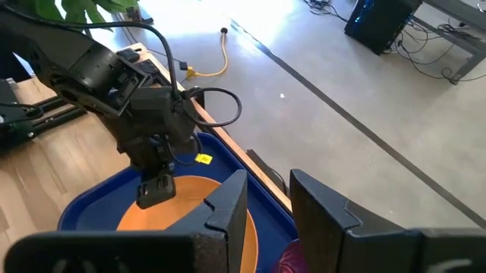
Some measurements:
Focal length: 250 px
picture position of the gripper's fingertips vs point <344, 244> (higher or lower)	higher
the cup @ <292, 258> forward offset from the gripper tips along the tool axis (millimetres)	158
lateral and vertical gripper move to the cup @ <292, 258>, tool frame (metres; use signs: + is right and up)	[0.050, -0.216]
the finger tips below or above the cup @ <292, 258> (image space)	above
